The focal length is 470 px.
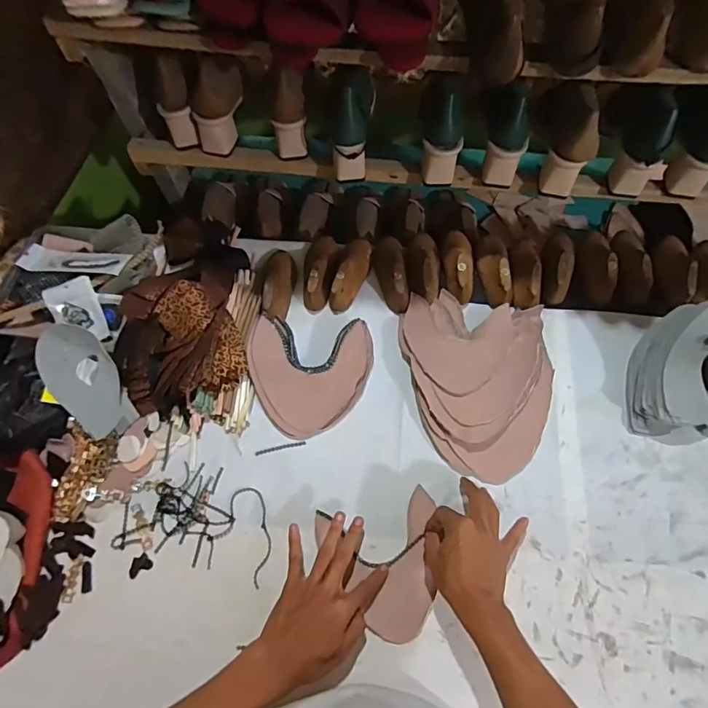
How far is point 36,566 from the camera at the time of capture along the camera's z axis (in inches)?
23.50

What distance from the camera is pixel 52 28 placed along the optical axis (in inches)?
22.31

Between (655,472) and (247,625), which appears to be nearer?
(247,625)

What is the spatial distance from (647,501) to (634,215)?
63.4 centimetres

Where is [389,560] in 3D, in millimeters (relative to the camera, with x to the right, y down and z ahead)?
(45, 263, 596)

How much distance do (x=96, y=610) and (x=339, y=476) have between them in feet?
1.118

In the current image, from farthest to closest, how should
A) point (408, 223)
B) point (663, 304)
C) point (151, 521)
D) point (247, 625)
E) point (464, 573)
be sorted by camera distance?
1. point (408, 223)
2. point (663, 304)
3. point (151, 521)
4. point (247, 625)
5. point (464, 573)

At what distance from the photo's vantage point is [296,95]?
665 mm

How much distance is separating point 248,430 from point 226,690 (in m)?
0.322

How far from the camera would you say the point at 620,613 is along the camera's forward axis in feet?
1.862

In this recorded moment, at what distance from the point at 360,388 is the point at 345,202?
42.4cm

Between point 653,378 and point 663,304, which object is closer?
point 653,378

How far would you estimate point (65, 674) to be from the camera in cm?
55.3

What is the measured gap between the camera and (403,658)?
0.553 meters

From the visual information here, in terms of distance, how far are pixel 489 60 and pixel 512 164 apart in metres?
0.195

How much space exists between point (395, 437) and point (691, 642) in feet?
1.382

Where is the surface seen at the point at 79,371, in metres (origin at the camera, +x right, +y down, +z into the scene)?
(-0.385, 0.025, 0.657)

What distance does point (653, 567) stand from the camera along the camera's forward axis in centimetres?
59.0

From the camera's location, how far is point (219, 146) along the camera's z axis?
723 millimetres

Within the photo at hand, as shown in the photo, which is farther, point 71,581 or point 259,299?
point 259,299

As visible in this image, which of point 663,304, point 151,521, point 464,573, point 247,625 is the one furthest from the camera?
point 663,304

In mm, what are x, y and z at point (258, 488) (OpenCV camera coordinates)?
(-131, 185, 643)

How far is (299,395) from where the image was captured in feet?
2.235
